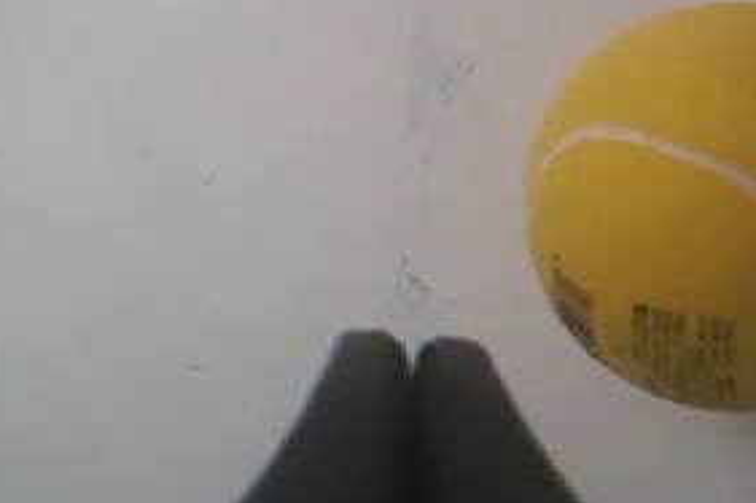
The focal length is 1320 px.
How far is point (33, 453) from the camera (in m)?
0.259
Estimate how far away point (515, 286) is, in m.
0.236
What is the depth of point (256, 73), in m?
0.253
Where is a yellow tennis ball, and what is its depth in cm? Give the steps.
Position in the image: (741, 197)
Edges: (735, 4), (735, 407)
Size in pixels = 407 - 4 = 403 px
True size ~ 5.6 cm
Distance = focal length * true size / size in pixels = 1320 * 5.6 / 403 = 18.3 cm
